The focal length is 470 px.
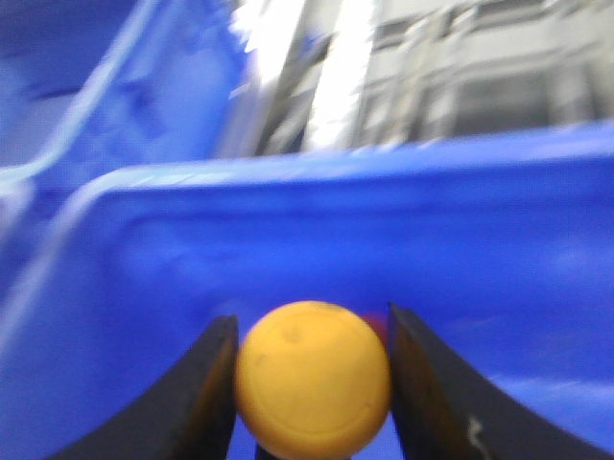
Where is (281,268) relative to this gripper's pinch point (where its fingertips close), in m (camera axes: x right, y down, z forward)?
(-0.019, -0.002, 0.174)

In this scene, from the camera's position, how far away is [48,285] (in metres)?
0.264

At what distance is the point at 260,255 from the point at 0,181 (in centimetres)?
17.5

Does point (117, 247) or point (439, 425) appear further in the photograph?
point (117, 247)

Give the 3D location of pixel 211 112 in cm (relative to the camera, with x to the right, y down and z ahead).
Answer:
(-11.1, -12.1, 52.8)

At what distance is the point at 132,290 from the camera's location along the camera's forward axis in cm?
32.1

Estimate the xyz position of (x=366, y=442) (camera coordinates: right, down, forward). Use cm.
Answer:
(1.2, 4.8, 10.2)

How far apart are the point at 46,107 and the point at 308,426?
696 mm

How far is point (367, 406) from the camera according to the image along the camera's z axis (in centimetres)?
10.3

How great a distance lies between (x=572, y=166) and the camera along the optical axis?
7.06 inches

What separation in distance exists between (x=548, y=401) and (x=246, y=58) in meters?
0.500

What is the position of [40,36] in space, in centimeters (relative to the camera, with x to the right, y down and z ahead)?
(-31.9, -21.7, 56.1)

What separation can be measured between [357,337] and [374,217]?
0.121m

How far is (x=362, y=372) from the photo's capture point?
4.15 inches

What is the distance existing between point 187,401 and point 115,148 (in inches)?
13.88

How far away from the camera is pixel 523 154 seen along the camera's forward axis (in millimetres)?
187

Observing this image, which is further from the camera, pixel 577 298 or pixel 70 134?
pixel 70 134

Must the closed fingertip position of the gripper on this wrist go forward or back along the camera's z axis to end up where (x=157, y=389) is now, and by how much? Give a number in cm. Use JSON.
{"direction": "back", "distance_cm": 3.6}

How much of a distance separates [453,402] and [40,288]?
251 millimetres

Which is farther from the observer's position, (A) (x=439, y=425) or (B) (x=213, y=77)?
(B) (x=213, y=77)

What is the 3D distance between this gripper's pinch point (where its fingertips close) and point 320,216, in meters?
0.122

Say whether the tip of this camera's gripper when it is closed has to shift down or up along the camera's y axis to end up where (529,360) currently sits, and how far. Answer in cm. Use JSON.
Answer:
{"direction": "down", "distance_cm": 5.3}

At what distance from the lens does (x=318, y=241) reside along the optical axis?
10.04 inches

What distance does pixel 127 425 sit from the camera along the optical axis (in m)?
0.071

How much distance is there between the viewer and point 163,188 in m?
0.250

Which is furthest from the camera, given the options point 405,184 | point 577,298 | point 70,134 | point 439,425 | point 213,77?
point 213,77

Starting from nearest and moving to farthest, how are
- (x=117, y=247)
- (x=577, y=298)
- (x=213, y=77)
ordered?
(x=577, y=298) → (x=117, y=247) → (x=213, y=77)
